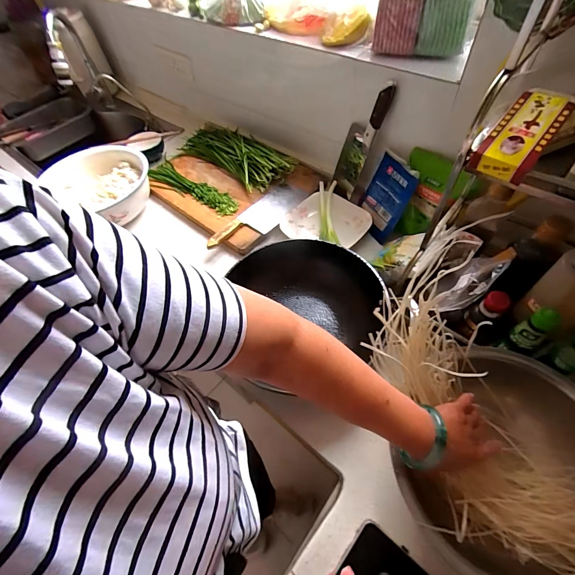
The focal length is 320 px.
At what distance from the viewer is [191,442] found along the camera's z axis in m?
0.247

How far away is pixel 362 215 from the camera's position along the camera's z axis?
808 millimetres

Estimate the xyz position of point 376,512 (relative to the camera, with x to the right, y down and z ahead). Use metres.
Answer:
(0.133, 0.338, 0.481)

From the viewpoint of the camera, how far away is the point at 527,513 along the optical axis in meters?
0.400

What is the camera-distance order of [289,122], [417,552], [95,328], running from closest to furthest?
[95,328]
[417,552]
[289,122]

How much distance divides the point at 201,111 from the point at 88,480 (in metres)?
1.215

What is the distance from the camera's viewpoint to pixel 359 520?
478mm

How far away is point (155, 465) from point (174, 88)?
1.260m

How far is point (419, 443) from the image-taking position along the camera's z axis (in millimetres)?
355

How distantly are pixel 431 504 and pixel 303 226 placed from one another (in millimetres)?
622

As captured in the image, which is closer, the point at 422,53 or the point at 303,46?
the point at 422,53

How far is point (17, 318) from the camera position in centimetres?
15.2

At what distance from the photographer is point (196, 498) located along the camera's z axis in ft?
0.747

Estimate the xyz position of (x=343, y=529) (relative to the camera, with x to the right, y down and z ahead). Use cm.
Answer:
(8.3, 35.9, 47.4)

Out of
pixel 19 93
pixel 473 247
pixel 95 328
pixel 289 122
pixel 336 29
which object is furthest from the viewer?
pixel 19 93

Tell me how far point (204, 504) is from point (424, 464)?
0.844 ft

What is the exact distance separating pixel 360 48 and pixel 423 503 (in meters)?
0.833

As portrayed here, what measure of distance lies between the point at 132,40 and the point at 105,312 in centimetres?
132.0

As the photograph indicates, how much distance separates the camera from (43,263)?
0.535 ft

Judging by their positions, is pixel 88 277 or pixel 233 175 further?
pixel 233 175

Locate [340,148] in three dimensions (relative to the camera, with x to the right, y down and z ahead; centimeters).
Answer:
(14.5, -38.1, 87.7)

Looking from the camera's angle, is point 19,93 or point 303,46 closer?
point 303,46

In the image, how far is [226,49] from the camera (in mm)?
868
